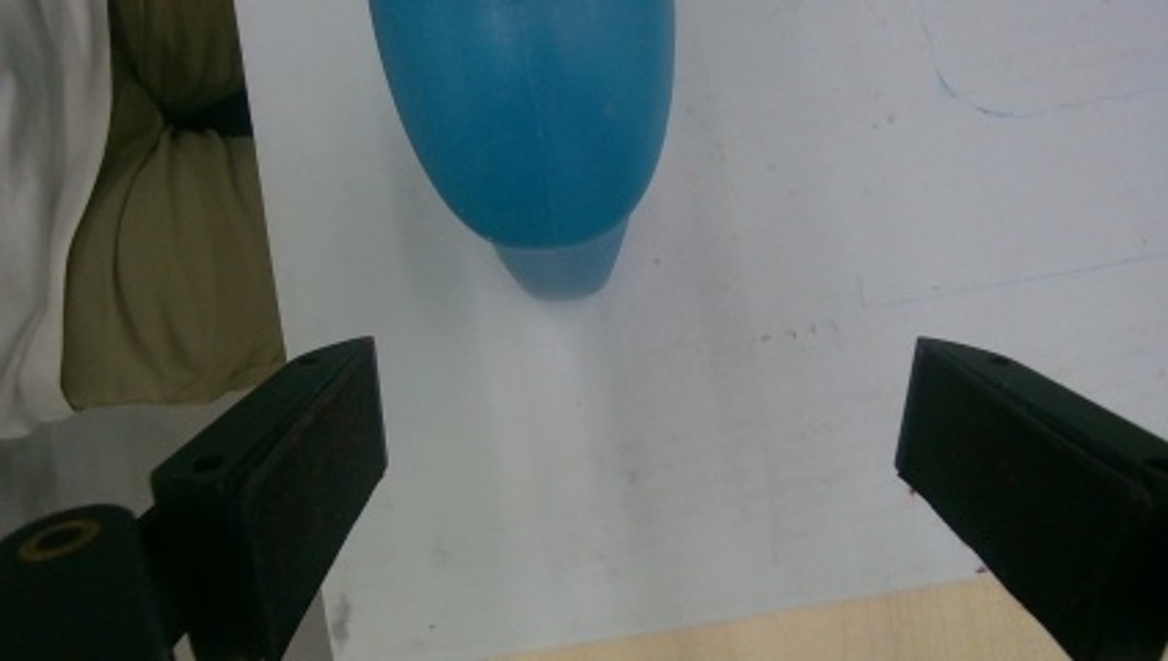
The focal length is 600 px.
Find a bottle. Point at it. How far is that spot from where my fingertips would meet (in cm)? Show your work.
Where the fingertips would meet: pixel (630, 364), depth ~ 11.2 cm
Bottle: pixel (533, 125), depth ~ 9.6 cm
Forward = object depth - fingertip depth = 9.6 - 11.2 = -1.6 cm
Right of the fingertips ~ -1.7 cm
Down from the fingertips ~ -3.9 cm
Total distance = sqrt(forward**2 + right**2 + down**2) = sqrt((-1.6)**2 + (-1.7)**2 + (-3.9)**2) = 4.5 cm
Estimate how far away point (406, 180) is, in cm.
26.0
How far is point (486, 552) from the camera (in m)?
0.256
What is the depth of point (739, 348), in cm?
25.9
